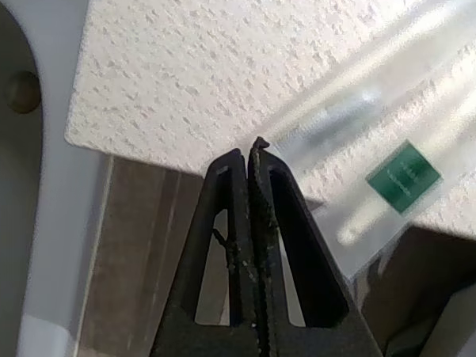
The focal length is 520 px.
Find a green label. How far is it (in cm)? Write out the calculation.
Position in the image: (405, 175)
Edge pixels: (382, 197), (424, 158)
Size in the image = sqrt((424 - 382)^2 + (197 - 158)^2) = 57 px
Real size ≈ 2.8 cm
Depth = focal length * real size / size in the image = 520 * 2.8 / 57 = 25.5 cm
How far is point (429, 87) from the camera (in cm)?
25.6
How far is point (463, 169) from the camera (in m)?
0.255
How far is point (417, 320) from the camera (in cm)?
89.3
